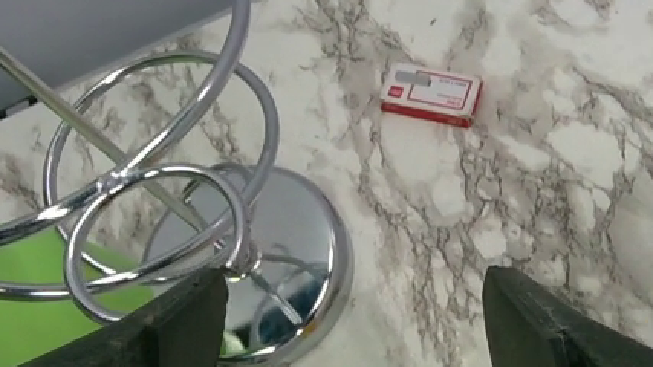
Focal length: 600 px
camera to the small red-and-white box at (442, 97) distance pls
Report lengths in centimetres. I'd say 44.0 cm.
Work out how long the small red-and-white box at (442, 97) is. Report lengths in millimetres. Somewhere around 70 mm.
